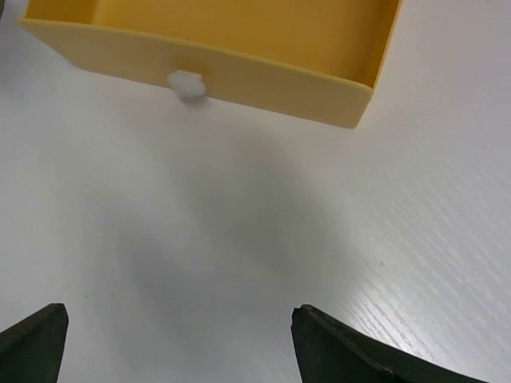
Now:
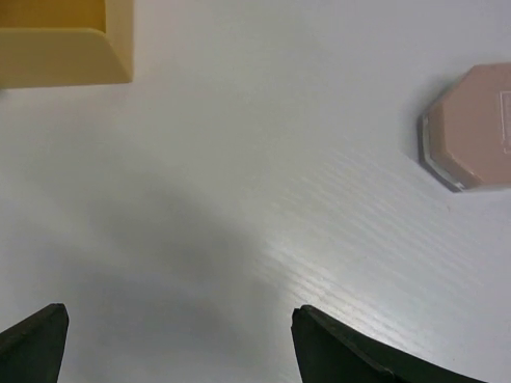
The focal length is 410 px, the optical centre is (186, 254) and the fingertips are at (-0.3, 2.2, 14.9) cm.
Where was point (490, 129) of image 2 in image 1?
out of view
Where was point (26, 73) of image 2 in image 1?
[245, 93]
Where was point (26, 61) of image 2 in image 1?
[255, 86]
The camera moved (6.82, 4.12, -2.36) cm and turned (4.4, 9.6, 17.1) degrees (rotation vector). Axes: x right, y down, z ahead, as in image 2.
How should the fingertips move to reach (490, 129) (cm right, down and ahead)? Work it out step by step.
In image 1: out of view, so can't triangulate
Depth by eye ≈ 20.6 cm
Right of the camera ≈ 15.5 cm
Down from the camera ≈ -6.4 cm
Offset = (right, down, depth) − fingertips = (15.5, -6.4, 20.6) − (-0.3, 2.2, 14.9) = (15.8, -8.6, 5.7) cm
Between the fingers? no
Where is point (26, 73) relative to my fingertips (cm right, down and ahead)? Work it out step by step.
In image 1: (245, 93)
Lens distortion: small
With the camera's turn undone = (245, 93) rotated by (-4.4, -9.6, -17.1) degrees = (132, 128)
Parallax in x = 132 − 26 = 106 px
Pixels from centre = 132 − 186 = -54 px
Depth = (focal length × move right − pixels from centre × move ahead) ÷ parallax = (410 × 6.82 − (-54) × (-2.36)) ÷ 106 = (2796.2 − 127.44) ÷ 106 = 2668.76 ÷ 106 = 25.2 cm
Right of the camera ≈ -9.9 cm
Down from the camera ≈ -11.3 cm
Offset = (right, down, depth) − fingertips = (-9.9, -11.3, 25.2) − (-0.3, 2.2, 14.9) = (-9.6, -13.5, 10.3) cm
Between the fingers? no
